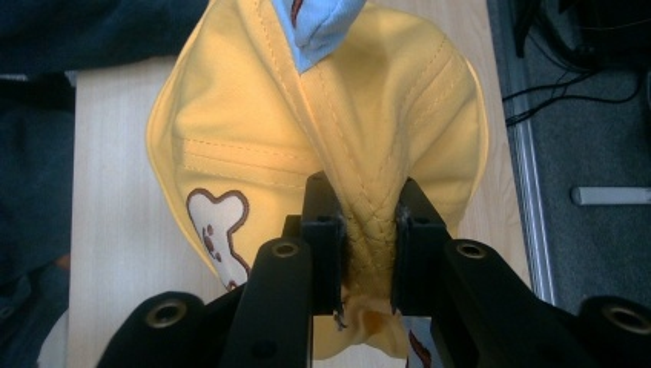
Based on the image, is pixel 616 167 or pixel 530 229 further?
pixel 616 167

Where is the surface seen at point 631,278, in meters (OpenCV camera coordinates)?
(1.229, 0.380, 1.329)

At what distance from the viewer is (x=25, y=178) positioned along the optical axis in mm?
382

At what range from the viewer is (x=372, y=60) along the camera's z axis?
10.0 centimetres

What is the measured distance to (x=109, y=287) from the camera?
0.367 metres

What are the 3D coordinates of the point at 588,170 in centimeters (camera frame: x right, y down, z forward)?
(108.2, -5.2, 135.8)

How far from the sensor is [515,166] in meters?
1.255

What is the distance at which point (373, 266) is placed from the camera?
0.090 meters

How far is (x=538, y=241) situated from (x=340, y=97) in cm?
142.9

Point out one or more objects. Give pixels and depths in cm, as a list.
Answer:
- bunched yellow hat (369, 230): 8.7 cm

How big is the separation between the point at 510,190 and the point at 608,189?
1.177 m

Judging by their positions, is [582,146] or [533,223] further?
[582,146]

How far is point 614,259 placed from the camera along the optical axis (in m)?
1.324

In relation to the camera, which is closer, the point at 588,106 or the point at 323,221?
the point at 323,221

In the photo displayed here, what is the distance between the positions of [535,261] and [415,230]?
4.617ft

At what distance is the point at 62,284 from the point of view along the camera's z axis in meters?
0.398

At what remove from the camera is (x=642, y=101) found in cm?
149.2

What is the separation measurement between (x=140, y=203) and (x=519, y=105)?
1.398m
